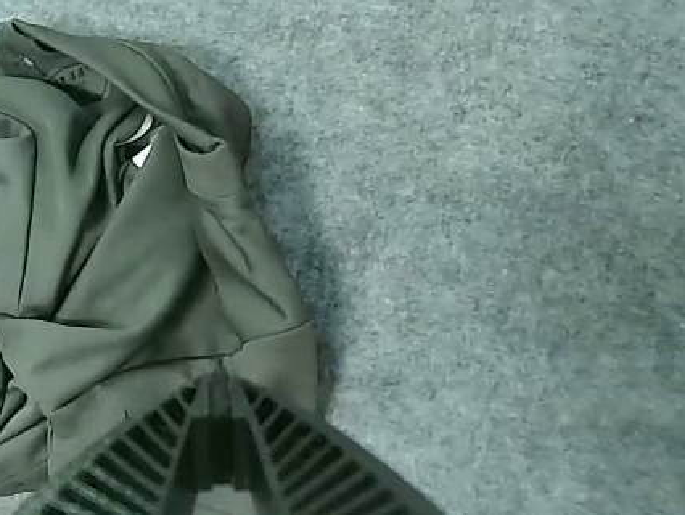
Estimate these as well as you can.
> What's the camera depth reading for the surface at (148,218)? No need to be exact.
Around 28 cm
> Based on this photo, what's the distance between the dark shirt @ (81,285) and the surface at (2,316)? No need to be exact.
Around 4 cm
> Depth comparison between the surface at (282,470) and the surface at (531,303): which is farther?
The surface at (531,303)
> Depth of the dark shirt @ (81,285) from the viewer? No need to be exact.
Around 28 cm
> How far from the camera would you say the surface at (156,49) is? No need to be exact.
Around 30 cm
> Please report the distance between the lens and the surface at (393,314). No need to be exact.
Around 30 cm
